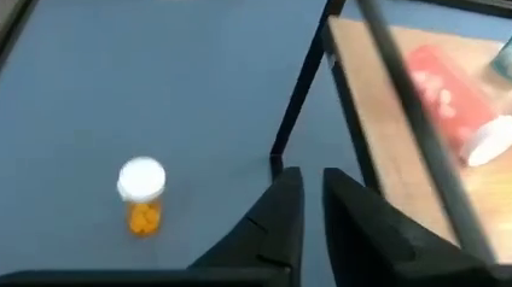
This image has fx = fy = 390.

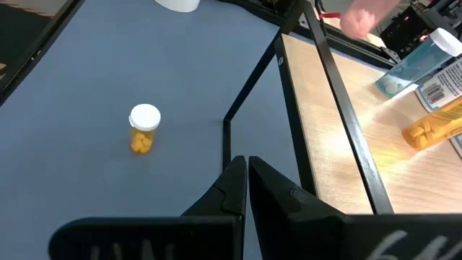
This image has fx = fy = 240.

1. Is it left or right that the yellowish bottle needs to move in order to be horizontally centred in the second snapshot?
left
